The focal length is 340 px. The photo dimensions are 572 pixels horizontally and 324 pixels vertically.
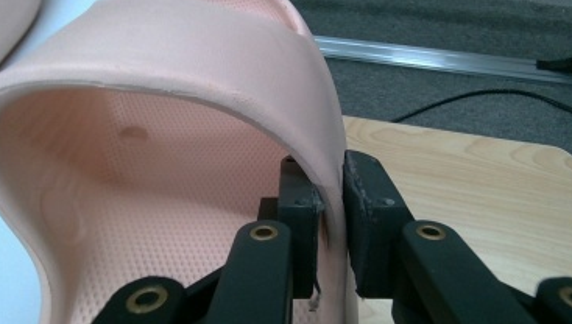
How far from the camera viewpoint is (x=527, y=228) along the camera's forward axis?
291 millimetres

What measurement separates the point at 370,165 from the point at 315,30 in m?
1.297

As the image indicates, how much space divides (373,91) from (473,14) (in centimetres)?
50.6

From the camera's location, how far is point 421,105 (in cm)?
109.0

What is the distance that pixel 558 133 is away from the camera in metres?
0.988

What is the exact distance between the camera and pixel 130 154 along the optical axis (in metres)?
0.175

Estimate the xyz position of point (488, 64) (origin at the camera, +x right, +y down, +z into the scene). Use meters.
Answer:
(0.689, -0.332, 1.118)

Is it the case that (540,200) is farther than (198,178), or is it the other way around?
(540,200)

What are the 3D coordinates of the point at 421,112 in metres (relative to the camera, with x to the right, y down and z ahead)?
(0.440, -0.159, 1.079)

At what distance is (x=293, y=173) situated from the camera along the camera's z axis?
0.093 m

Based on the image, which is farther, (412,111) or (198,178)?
(412,111)

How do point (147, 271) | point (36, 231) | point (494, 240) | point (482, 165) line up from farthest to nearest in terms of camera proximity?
1. point (482, 165)
2. point (494, 240)
3. point (147, 271)
4. point (36, 231)

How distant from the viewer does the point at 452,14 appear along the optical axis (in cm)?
123.0

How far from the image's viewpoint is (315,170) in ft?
0.284

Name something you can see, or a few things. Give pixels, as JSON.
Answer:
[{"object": "strap", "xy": [282, 108]}]

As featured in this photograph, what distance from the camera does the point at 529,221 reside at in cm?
29.3

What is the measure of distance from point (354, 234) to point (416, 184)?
0.865 ft

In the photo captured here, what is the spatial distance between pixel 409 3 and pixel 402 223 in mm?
1430
